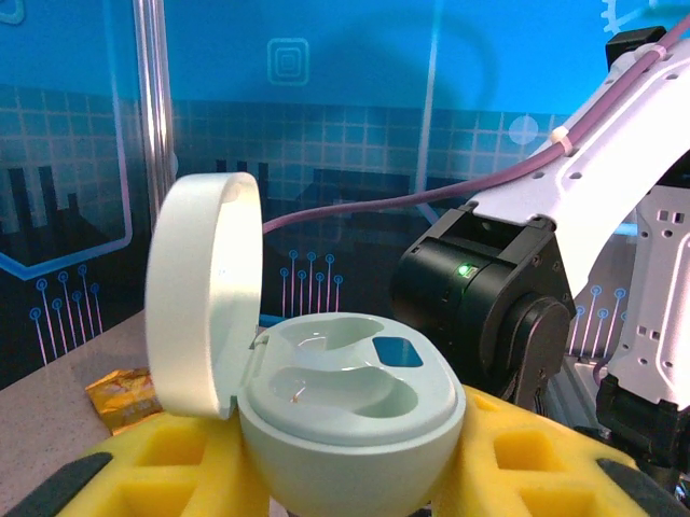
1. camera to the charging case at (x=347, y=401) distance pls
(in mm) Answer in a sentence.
The camera is separated from the charging case at (x=347, y=401) by 69 millimeters.
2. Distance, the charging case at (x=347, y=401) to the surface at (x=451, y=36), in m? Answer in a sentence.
Taking depth into account, the charging case at (x=347, y=401) and the surface at (x=451, y=36) are 0.705 meters apart.
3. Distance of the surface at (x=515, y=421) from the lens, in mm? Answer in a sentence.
The distance between the lens and the surface at (x=515, y=421) is 68 millimeters.
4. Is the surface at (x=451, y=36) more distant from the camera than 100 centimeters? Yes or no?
no
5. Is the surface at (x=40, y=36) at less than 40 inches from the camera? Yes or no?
yes
